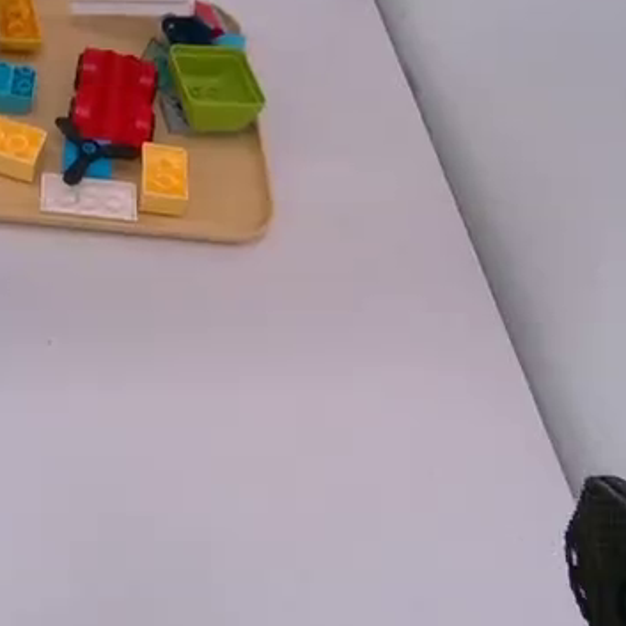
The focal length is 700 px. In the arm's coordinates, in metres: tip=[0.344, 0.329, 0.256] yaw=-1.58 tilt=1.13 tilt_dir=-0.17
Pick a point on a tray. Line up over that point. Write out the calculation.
Tray: pixel (231, 188)
Where the gripper would land: below the picture
Error right in the picture ≈ 0.083 m
Error up in the picture ≈ 0.338 m
Picture right, in the arm's axes = (cos(yaw), sin(yaw)) = (cos(-1.58), sin(-1.58)) = (-0.009, -1.000)
Picture up, in the arm's axes = (-sin(yaw), cos(yaw)) = (1.000, -0.009)
Move = error right × picture right + error up × picture up = 0.083 × (-0.009, -1.000) + 0.338 × (1.000, -0.009) = (0.337, -0.086) m
Goal = tip + move = (0.344, 0.329) + (0.337, -0.086) = (0.681, 0.243) m
Distance to move = √(0.337² + (-0.086)²) = 0.348 m
Lined up to begin with (within 0.02 m)? 0.348 ≥ 0.02, so no
